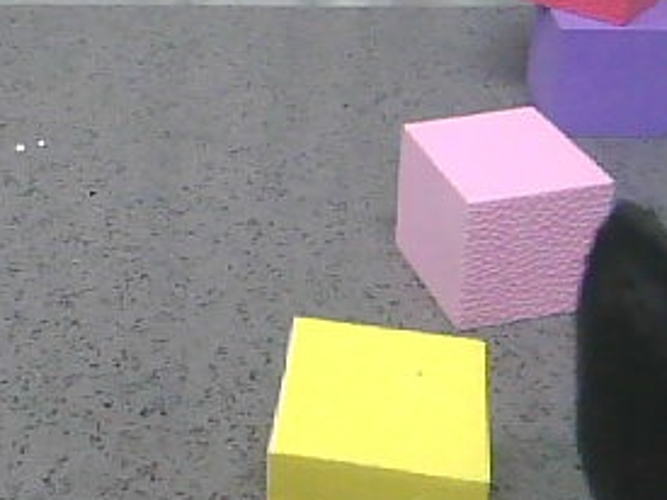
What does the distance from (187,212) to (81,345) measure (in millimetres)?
101

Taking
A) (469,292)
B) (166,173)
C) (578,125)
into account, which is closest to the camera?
(469,292)

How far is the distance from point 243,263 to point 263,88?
164 millimetres

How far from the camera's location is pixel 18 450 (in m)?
0.416

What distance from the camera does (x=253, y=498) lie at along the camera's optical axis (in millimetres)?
405

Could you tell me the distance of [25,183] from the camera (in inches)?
21.82

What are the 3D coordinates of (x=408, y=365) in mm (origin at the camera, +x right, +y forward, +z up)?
(22, 370, -34)

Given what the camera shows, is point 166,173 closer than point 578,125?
Yes

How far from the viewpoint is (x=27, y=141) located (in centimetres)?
58.6

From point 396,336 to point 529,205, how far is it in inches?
4.04

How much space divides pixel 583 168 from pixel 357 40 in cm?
25.7

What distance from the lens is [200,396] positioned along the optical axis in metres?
0.443

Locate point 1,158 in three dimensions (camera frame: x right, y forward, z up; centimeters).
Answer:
(-16.3, 57.2, 4.3)

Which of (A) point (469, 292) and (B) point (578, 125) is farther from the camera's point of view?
(B) point (578, 125)

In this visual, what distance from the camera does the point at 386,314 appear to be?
487 millimetres

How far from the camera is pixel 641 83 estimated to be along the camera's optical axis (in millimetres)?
600

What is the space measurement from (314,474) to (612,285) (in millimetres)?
249

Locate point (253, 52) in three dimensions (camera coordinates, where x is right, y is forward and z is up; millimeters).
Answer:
(-45, 682, 114)

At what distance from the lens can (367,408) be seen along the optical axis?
35.4 centimetres

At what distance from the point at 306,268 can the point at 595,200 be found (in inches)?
4.73

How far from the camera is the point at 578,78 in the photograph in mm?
597

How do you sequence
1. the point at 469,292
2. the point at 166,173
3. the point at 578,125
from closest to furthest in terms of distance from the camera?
the point at 469,292 < the point at 166,173 < the point at 578,125
